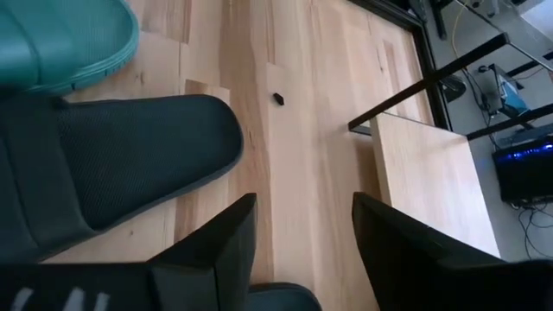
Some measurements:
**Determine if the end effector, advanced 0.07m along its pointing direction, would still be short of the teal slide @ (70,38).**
yep

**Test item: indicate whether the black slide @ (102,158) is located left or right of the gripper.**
left

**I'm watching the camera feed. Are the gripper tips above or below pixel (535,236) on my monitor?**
above

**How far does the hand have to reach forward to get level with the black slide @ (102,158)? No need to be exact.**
3in

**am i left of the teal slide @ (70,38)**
nope

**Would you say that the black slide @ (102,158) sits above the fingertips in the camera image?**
yep

